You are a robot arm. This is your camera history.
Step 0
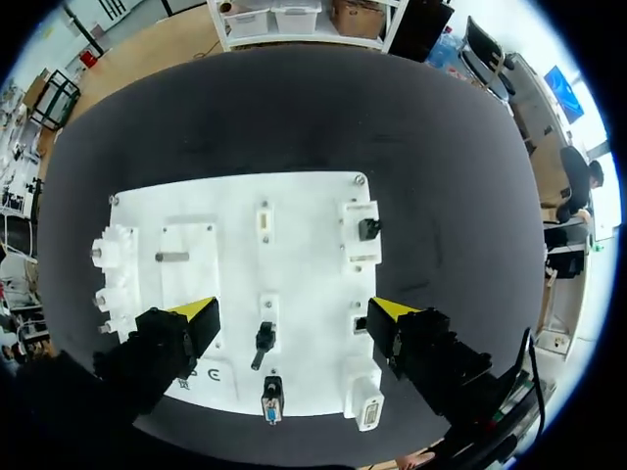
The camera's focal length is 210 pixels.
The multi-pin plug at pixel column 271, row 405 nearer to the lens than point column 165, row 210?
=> yep
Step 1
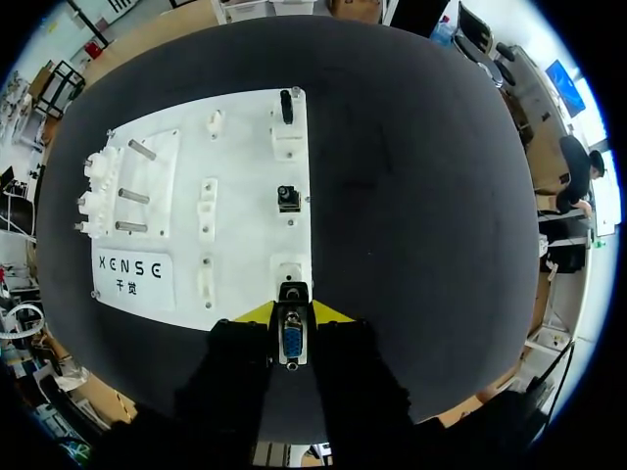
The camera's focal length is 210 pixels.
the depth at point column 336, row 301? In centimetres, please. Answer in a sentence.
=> In camera coordinates, point column 336, row 301 has a depth of 18.2 cm.
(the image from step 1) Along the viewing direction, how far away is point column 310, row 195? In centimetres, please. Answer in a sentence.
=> The camera sees point column 310, row 195 at a depth of 18.9 cm.
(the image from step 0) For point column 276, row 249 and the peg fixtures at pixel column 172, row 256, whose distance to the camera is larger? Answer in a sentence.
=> Between point column 276, row 249 and the peg fixtures at pixel column 172, row 256, the more distant from the lens is point column 276, row 249.
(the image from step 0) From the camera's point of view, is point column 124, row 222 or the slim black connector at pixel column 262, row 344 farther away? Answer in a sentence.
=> Of the slim black connector at pixel column 262, row 344 and point column 124, row 222, the one with the larger depth is point column 124, row 222.
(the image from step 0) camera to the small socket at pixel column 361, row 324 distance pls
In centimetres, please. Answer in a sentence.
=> The small socket at pixel column 361, row 324 sits 15.2 cm from the camera.
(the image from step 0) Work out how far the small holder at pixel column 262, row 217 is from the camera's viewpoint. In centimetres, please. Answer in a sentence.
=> In camera coordinates, the small holder at pixel column 262, row 217 has a depth of 16.5 cm.
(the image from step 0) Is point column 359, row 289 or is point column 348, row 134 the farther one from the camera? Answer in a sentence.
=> Comparing point column 359, row 289 with point column 348, row 134, the object at greater depth is point column 348, row 134.
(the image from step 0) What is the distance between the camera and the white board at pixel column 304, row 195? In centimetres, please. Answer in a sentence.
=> The distance between the lens and the white board at pixel column 304, row 195 is 18.1 cm.
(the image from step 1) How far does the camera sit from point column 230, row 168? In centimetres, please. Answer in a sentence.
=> Point column 230, row 168 has a depth from the camera of 18.4 cm.
